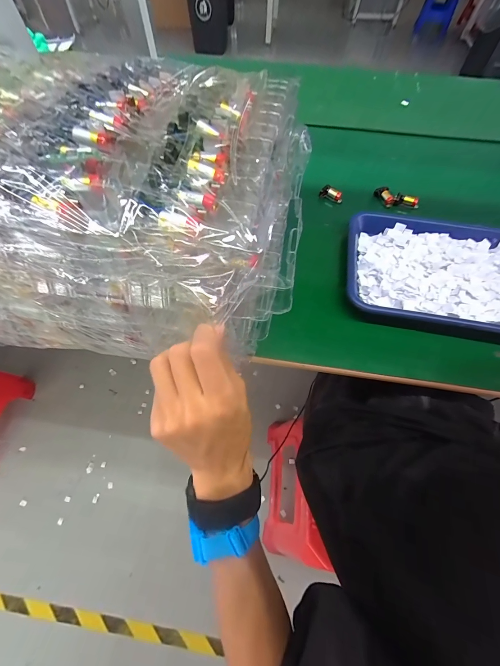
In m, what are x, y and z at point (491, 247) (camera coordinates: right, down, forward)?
(0.483, -0.171, 0.549)

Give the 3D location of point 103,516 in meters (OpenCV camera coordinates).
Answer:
(-0.504, 0.633, 0.946)

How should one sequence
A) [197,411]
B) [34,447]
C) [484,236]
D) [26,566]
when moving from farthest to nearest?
1. [34,447]
2. [26,566]
3. [484,236]
4. [197,411]

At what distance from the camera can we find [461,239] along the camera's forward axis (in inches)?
21.60

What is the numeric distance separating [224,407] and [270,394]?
95.9 centimetres

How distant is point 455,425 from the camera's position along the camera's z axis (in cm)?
41.1

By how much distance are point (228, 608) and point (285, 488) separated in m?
0.83

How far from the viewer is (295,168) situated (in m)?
0.32

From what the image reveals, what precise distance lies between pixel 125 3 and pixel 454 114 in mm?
1133

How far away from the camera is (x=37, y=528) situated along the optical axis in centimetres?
91.7

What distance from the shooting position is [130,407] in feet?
3.69

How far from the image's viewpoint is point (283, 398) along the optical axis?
1.12 meters

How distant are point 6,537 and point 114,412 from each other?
1.579 feet

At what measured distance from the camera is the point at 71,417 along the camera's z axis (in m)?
1.11

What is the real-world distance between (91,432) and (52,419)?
0.19 metres

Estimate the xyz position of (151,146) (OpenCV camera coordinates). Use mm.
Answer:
(-80, -151, 222)

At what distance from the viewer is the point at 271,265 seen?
0.27 meters

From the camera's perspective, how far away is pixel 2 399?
3.372 ft

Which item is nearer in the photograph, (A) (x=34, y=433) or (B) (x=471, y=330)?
(B) (x=471, y=330)

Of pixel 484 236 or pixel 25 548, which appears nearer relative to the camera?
pixel 484 236

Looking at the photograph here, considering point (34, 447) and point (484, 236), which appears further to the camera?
point (34, 447)

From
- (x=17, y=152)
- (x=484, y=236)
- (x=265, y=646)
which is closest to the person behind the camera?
(x=17, y=152)

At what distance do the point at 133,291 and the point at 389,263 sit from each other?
1.499 feet
